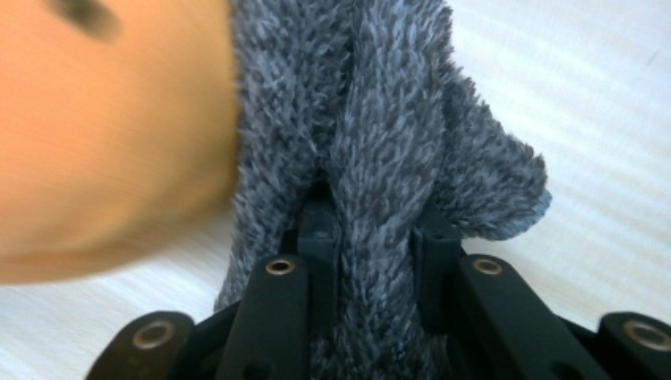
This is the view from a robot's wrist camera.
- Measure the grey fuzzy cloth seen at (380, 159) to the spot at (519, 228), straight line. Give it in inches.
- 2.0 inches
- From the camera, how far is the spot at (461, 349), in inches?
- 2.7 inches
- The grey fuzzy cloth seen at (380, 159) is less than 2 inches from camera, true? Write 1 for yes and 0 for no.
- 0
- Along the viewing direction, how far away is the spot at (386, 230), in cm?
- 7.7 centimetres
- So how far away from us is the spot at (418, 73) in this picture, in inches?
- 3.1 inches
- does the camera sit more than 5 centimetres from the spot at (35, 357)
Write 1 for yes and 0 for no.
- 1
